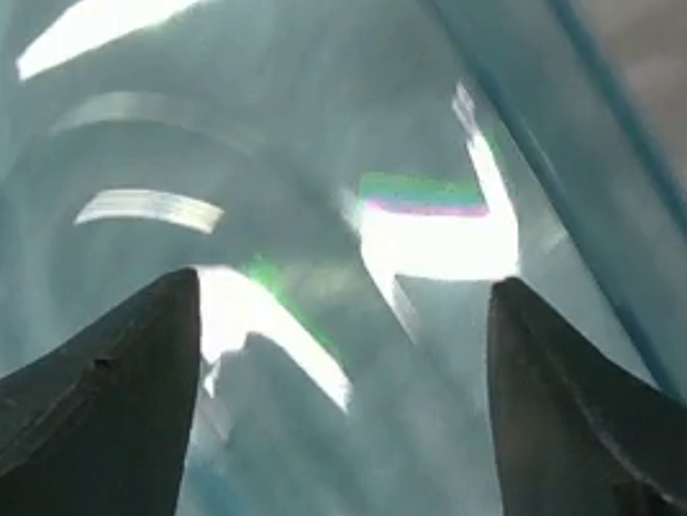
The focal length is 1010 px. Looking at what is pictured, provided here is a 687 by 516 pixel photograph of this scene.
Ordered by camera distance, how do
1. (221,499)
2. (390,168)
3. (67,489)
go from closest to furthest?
(67,489) < (390,168) < (221,499)

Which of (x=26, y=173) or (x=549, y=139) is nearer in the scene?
(x=549, y=139)

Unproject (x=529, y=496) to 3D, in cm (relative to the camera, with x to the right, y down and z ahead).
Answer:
(2.0, 2.6, 11.2)

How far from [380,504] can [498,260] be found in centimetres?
6.8

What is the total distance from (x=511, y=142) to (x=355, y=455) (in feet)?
0.27

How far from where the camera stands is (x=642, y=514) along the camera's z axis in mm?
69

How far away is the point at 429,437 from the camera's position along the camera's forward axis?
20.8cm

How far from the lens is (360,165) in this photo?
18.5 centimetres

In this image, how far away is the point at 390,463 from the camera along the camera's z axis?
0.21 metres

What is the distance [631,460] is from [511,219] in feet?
0.33

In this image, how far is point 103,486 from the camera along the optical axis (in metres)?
0.10

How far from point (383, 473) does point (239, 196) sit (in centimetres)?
6.7

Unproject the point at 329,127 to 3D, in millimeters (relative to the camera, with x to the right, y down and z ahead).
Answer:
(-3, -24, 184)

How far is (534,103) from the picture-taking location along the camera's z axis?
167 millimetres

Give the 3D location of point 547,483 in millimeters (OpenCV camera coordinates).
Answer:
(20, 22, 101)

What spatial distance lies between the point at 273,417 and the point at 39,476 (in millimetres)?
140

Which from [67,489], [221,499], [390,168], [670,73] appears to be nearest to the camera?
[67,489]

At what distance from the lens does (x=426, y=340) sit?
0.647 feet

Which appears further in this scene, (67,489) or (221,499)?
(221,499)

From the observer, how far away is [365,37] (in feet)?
0.57

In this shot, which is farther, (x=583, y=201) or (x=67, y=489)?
(x=583, y=201)

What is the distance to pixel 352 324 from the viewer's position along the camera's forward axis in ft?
0.67

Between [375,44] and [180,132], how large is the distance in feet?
0.15
